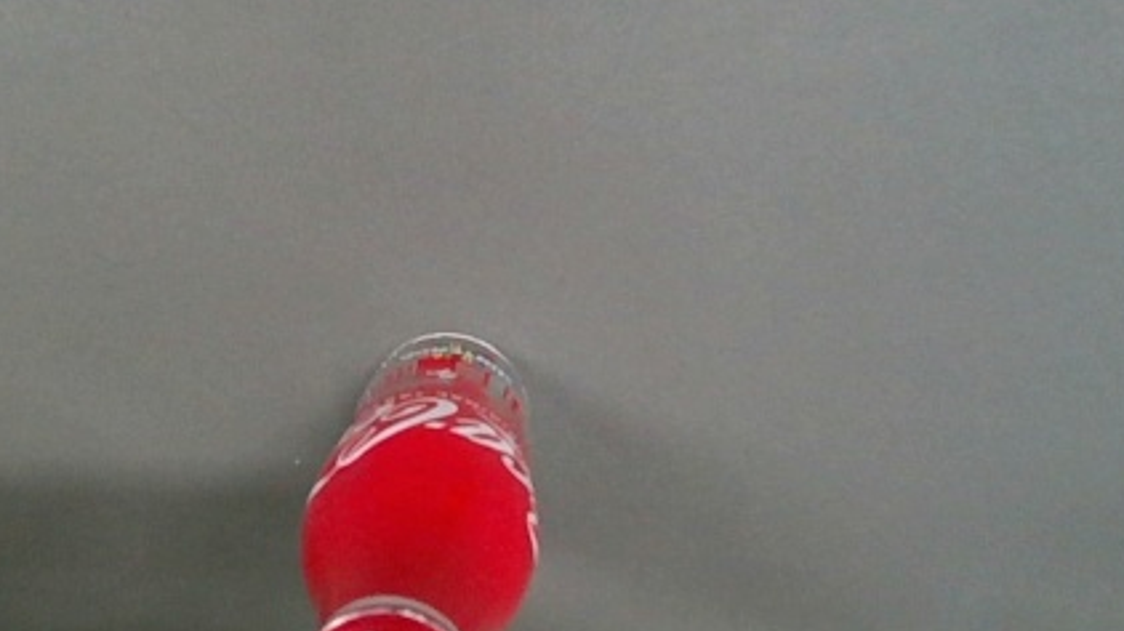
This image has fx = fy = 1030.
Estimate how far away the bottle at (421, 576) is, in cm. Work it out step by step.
True span: about 4.5 cm
Endpoints: (305, 569), (529, 583)
Apparent span = sqrt((529 - 305)^2 + (583 - 569)^2) = 224 px
Distance = focal length * true span / apparent span = 1030 * 4.5 / 224 = 20.7 cm
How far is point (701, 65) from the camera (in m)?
0.310
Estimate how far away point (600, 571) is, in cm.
34.6
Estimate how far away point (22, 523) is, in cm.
34.6
